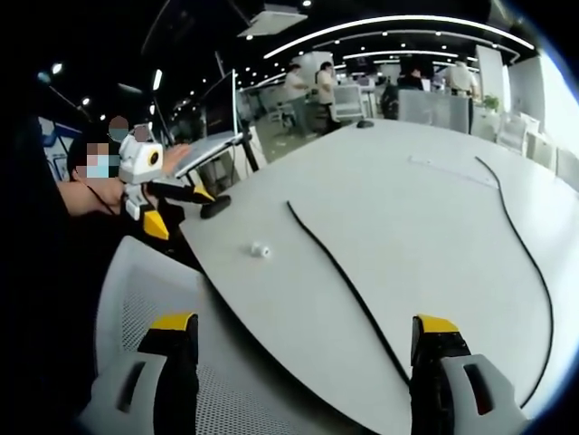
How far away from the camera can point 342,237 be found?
12.57 inches

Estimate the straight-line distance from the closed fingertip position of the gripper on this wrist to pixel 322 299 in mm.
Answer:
124

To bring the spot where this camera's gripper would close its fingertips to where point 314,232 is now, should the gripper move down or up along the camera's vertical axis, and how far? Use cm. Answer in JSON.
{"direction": "up", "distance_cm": 4.9}

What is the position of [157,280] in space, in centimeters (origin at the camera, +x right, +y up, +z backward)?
(-21.7, -8.5, -22.8)

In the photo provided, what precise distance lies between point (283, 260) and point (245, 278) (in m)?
0.070

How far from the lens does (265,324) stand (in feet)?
0.748

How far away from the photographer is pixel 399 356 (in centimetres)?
15.4

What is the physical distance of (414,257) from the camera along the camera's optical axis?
0.248m

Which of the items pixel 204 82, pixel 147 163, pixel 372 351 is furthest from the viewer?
pixel 204 82

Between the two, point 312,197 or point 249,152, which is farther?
point 249,152

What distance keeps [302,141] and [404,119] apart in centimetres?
272.2

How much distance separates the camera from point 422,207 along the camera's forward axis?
0.323 meters

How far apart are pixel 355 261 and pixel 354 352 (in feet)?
0.447

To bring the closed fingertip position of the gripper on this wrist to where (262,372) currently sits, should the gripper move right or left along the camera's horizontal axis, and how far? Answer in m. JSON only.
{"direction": "left", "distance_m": 0.048}

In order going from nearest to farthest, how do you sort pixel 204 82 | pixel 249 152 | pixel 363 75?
pixel 249 152 < pixel 363 75 < pixel 204 82

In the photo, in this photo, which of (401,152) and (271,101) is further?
(271,101)

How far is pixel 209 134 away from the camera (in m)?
0.734

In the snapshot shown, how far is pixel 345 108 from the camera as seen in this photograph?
2397 mm

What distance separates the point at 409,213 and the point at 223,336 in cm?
37.7

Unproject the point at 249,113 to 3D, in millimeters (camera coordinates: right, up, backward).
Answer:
(-1399, 3175, -4659)

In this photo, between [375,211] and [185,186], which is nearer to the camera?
[185,186]

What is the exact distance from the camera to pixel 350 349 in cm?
17.9

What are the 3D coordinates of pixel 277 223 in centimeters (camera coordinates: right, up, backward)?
(-4.4, 0.4, -39.4)

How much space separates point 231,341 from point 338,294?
0.163m

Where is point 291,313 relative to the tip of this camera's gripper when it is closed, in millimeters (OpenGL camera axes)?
(-13, -54, -110)

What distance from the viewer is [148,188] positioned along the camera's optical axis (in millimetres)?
257

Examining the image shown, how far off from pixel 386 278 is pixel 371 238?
0.266 ft
